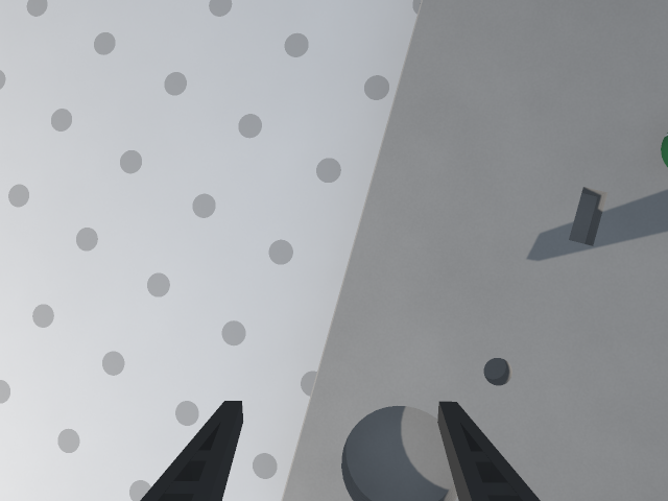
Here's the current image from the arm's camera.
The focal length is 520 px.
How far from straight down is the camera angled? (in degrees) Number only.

9

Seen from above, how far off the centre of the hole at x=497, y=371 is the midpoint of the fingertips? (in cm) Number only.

4.4

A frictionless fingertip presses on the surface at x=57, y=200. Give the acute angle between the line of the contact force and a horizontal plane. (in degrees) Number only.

90

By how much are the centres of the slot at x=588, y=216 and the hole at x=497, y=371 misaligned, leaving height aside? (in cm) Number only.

5.6

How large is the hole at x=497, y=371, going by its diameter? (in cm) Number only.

0.9

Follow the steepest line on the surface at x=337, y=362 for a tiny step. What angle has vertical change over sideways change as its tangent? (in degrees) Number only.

0

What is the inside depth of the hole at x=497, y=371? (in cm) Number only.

1.0

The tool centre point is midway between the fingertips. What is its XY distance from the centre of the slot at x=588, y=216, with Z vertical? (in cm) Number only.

8.8

